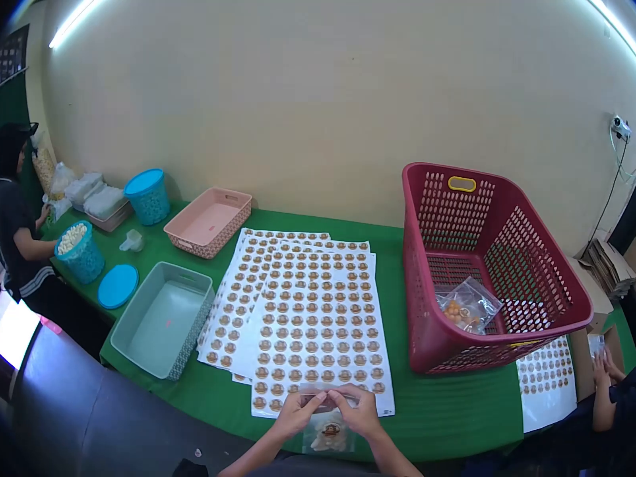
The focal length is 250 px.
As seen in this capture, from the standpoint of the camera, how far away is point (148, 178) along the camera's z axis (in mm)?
844

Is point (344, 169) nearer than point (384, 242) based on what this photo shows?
Yes

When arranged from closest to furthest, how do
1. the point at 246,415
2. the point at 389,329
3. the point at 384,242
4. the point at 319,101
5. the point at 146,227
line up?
the point at 246,415
the point at 389,329
the point at 319,101
the point at 384,242
the point at 146,227

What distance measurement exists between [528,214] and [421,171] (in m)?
0.371

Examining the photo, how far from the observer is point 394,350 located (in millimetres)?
551

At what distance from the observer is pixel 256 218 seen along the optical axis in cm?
94.1

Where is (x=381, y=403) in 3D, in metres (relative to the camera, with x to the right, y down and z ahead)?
(0.140, 0.377, 0.450)

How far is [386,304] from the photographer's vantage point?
663 millimetres

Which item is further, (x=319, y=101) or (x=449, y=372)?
(x=319, y=101)

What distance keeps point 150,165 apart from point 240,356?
1292mm

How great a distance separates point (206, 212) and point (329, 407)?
2.654 feet

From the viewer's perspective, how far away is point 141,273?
0.705m

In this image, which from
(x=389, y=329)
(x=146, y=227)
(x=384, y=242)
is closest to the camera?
(x=389, y=329)

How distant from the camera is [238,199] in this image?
3.137 ft

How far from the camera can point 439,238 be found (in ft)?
2.553

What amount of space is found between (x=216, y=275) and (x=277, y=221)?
32.3cm

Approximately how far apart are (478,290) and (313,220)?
0.643m

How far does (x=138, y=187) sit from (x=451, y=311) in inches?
48.70

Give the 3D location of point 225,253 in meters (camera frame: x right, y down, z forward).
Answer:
(-0.312, 0.051, 0.783)

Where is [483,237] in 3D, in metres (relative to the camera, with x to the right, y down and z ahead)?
(0.587, 0.001, 0.722)

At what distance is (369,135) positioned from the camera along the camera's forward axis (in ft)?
2.218

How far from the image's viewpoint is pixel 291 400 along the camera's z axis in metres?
0.323

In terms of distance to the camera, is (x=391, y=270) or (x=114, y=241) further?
(x=114, y=241)
